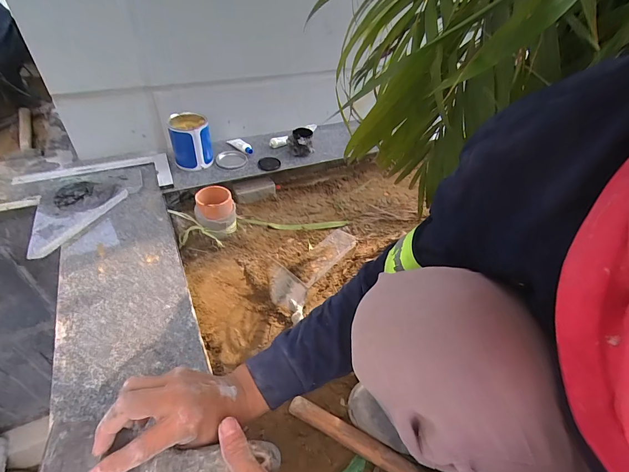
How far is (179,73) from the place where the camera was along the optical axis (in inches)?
36.16

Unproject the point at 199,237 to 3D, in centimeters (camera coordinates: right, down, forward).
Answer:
(-29.5, 0.4, 85.0)

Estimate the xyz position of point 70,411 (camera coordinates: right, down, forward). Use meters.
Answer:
(-0.344, 0.248, 0.465)

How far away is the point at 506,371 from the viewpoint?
192mm

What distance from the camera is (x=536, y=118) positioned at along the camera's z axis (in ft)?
0.639

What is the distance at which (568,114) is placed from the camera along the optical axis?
18.1cm

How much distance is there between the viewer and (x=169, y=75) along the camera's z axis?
947 mm

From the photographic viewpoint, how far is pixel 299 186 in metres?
1.070

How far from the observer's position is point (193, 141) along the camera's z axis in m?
0.861

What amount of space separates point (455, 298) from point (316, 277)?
0.562 meters

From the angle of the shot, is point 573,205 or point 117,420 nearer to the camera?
point 573,205

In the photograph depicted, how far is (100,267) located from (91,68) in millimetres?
691

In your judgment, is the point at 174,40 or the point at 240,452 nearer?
the point at 240,452

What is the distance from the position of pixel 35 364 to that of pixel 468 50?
4.937ft

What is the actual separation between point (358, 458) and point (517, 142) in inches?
20.68

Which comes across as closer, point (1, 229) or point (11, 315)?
point (1, 229)

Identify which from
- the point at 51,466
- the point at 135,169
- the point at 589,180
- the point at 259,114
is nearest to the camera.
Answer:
the point at 589,180

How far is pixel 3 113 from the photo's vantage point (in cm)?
118.2

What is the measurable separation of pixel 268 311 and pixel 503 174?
580 mm

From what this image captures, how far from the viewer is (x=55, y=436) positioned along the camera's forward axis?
0.976 ft

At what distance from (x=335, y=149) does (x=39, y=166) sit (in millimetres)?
835

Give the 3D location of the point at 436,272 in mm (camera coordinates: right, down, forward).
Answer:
(92, 27, 248)

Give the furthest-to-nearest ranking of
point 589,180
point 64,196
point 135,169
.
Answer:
point 135,169 > point 64,196 > point 589,180
